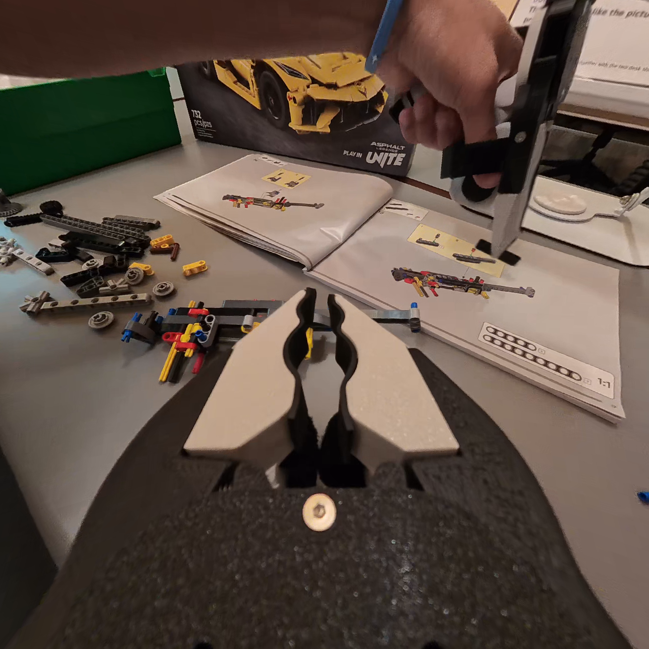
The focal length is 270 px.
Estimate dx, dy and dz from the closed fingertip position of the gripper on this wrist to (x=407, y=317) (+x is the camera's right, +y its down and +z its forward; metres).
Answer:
(0.063, 0.010, 0.053)

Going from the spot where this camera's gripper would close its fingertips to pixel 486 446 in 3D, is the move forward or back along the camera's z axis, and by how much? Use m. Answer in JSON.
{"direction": "back", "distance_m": 0.088}

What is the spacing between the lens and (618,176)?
1.930 m

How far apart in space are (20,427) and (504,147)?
1.240 ft

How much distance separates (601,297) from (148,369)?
0.410 m

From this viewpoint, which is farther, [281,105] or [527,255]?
[281,105]

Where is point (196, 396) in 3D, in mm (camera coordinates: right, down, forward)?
(-36, 21, 77)

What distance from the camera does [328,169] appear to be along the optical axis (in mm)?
439

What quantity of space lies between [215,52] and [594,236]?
430mm

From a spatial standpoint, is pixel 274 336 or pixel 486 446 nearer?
pixel 486 446

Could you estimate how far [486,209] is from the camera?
228 millimetres

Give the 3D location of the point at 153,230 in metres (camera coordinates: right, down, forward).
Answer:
(-0.202, -0.111, 0.322)

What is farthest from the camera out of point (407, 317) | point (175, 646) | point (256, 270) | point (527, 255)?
point (527, 255)

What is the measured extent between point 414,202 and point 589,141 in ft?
10.723

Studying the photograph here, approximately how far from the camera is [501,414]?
0.631 feet

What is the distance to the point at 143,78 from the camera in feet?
1.282

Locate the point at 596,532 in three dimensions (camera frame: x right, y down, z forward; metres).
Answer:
(0.151, 0.115, 0.151)

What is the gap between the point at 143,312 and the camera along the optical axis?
24.3 cm

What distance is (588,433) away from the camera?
0.185 m

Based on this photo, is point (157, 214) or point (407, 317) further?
point (157, 214)

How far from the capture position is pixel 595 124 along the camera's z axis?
2.010 meters

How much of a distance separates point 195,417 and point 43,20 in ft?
0.778

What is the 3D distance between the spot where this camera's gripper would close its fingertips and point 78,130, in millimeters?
470

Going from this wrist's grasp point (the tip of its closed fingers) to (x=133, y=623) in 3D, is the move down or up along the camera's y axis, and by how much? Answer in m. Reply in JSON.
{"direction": "down", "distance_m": 0.057}

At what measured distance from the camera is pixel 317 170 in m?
0.413

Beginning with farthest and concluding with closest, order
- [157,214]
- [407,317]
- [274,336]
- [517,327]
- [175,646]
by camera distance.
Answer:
[157,214], [517,327], [407,317], [274,336], [175,646]

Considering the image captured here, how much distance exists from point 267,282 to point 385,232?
0.503 ft
